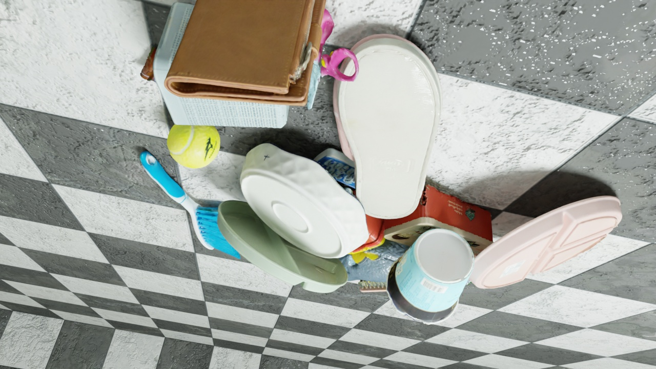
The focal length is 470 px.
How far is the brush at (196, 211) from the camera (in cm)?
81.6
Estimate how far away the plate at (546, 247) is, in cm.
66.3
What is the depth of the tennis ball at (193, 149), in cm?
59.9
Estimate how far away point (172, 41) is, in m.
0.408
